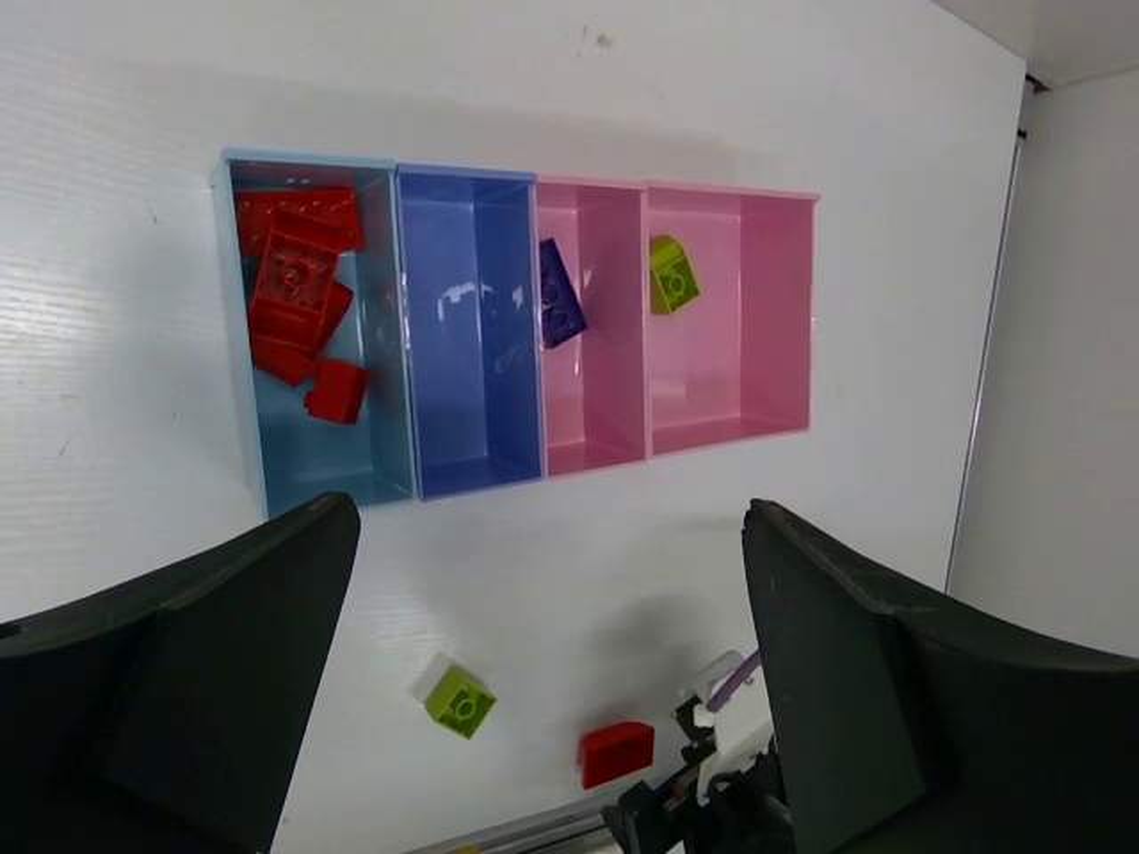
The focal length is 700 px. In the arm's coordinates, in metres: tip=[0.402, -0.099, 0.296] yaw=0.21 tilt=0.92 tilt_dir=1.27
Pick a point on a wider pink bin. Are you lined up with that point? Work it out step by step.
Wider pink bin: pixel (730, 356)
Spot straight below the gripper: (285, 412)
Error right in the picture ≈ 0.332 m
Error up in the picture ≈ 0.032 m
Picture right, in the arm's axes = (cos(yaw), sin(yaw)) = (cos(0.21), sin(0.21)) = (0.978, 0.208)
Picture up, in the arm's axes = (-sin(yaw), cos(yaw)) = (-0.208, 0.978)
Move = error right * picture right + error up * picture up = 0.332 * (0.978, 0.208) + 0.032 * (-0.208, 0.978) = (0.318, 0.100) m
Target = tip + move = (0.402, -0.099) + (0.318, 0.100) = (0.720, 0.001) m
Distance to move = sqrt(0.318^2 + 0.100^2) = 0.333 m
Lined up (within 0.02 m)? 0.333 >= 0.02, so no
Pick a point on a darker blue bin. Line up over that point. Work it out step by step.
Darker blue bin: pixel (465, 217)
Spot straight below the gripper: (285, 412)
Error right in the picture ≈ 0.105 m
Error up in the picture ≈ 0.115 m
Picture right, in the arm's axes = (cos(yaw), sin(yaw)) = (cos(0.21), sin(0.21)) = (0.978, 0.208)
Picture up, in the arm's axes = (-sin(yaw), cos(yaw)) = (-0.208, 0.978)
Move = error right * picture right + error up * picture up = 0.105 * (0.978, 0.208) + 0.115 * (-0.208, 0.978) = (0.079, 0.134) m
Target = tip + move = (0.402, -0.099) + (0.079, 0.134) = (0.481, 0.035) m
Distance to move = sqrt(0.079^2 + 0.134^2) = 0.156 m
Already lined up (within 0.02 m)? 0.156 >= 0.02, so no
